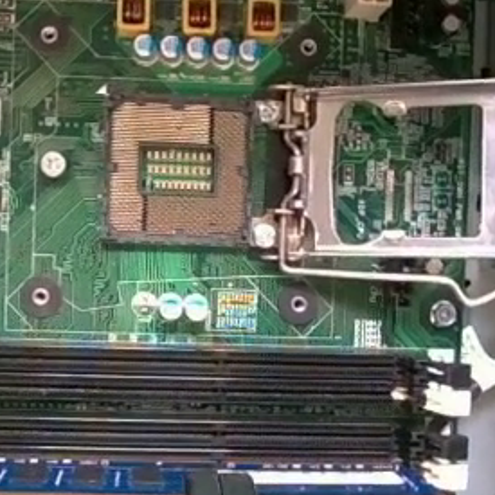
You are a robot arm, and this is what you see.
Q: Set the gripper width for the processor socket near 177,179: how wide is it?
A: 3.9 cm
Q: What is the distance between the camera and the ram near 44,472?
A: 19.0 cm
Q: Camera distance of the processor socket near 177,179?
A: 20.5 cm
